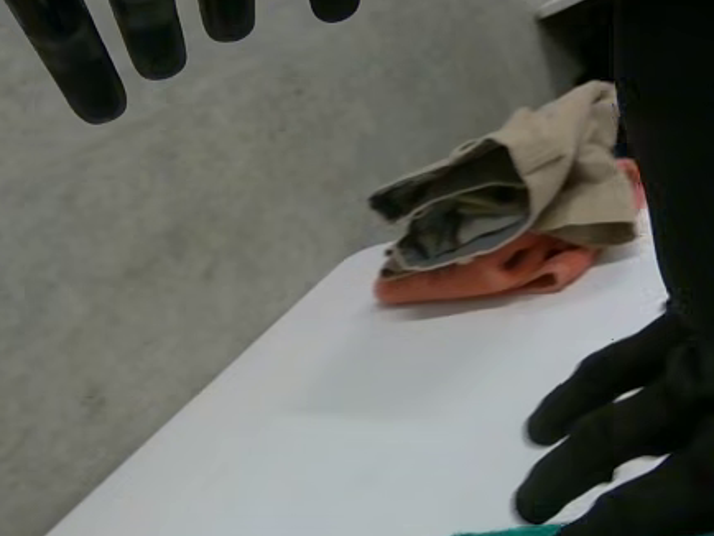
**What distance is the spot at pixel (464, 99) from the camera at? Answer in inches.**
Depth: 50.8 in.

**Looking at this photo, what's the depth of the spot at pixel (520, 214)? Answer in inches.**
Roughly 20.5 in from the viewpoint.

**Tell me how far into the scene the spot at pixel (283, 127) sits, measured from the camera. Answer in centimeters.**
Looks like 92.0 cm.

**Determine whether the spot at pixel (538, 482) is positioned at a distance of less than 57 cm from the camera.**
yes

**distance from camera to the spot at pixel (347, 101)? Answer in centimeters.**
The camera is 102.9 cm from the spot at pixel (347, 101).

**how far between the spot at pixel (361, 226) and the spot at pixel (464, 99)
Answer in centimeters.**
Roughly 44.6 cm in a straight line.

